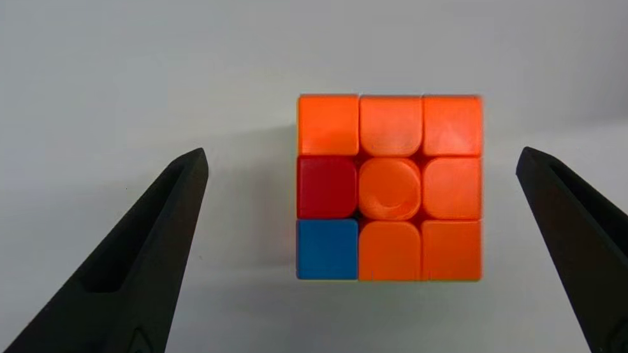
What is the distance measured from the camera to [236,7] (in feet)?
0.63

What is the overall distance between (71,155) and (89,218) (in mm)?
30

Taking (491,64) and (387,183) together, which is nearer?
(387,183)

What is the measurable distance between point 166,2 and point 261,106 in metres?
0.07

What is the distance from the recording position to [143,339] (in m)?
0.08

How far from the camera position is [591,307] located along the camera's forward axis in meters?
0.08

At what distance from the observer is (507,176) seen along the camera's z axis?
0.18 meters

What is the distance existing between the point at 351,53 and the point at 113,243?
138 mm

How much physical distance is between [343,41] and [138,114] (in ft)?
0.33

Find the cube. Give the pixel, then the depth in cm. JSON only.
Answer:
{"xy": [389, 186], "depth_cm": 10.6}

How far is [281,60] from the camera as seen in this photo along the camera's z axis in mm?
190

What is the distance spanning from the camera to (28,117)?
0.20 meters

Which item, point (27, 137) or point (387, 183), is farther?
point (27, 137)

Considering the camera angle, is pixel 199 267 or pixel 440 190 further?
pixel 199 267

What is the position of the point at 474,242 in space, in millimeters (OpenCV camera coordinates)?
(42, 17, 105)

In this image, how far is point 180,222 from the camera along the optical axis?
0.10m

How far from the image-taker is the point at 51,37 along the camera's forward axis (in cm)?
19.7

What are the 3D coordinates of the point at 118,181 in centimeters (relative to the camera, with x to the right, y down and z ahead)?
(-8.9, 0.2, 19.2)
